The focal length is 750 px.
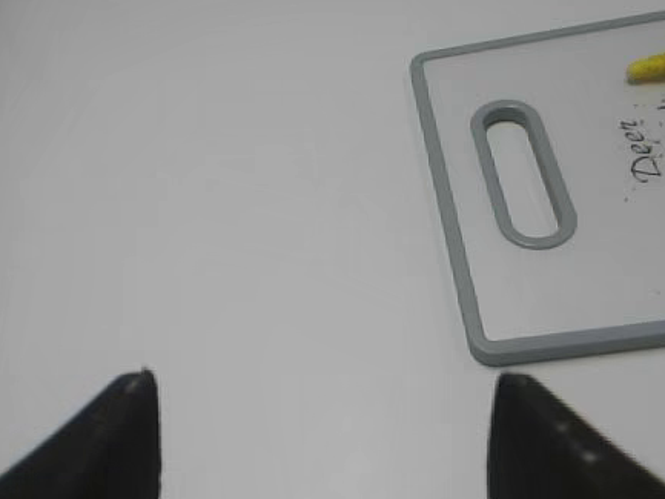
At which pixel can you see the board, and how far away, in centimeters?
[581, 269], 38.3 centimeters

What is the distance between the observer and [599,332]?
0.361 metres

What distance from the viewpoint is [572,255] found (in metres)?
0.388

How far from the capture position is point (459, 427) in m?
0.348

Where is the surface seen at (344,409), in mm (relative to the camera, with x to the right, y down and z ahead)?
(6, 76, 361)

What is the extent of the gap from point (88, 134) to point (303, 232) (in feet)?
0.601

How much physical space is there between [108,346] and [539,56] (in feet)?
1.040

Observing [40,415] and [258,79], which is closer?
[40,415]

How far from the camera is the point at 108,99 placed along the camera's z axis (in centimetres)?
53.0

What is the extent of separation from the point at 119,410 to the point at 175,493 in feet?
0.872

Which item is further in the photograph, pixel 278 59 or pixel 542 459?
pixel 278 59

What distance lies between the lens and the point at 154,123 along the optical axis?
0.506 metres

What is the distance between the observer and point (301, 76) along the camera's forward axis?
51.2cm

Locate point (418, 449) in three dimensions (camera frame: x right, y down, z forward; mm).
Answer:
(39, 90, 344)

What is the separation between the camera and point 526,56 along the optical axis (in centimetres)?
48.4

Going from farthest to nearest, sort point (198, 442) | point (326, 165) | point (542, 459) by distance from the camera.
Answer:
point (326, 165), point (198, 442), point (542, 459)

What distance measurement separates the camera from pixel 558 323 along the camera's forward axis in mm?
367

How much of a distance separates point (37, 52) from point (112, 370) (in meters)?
0.305
